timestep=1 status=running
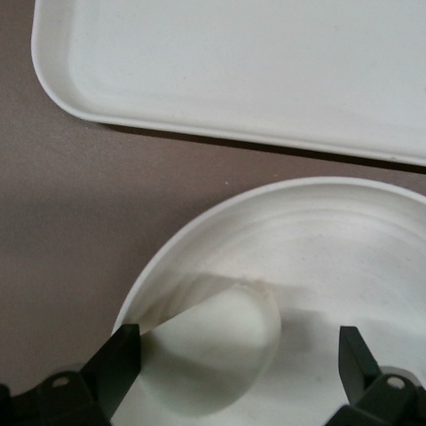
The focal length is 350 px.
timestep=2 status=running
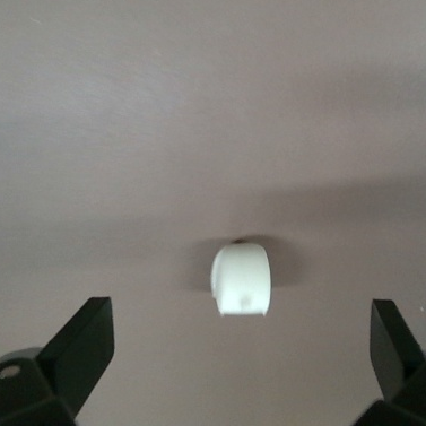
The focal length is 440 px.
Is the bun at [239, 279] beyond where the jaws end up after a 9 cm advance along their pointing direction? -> yes
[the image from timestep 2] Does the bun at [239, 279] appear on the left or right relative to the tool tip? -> left
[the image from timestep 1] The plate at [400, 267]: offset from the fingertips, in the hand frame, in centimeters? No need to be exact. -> 8 right, 4 up, 1 forward
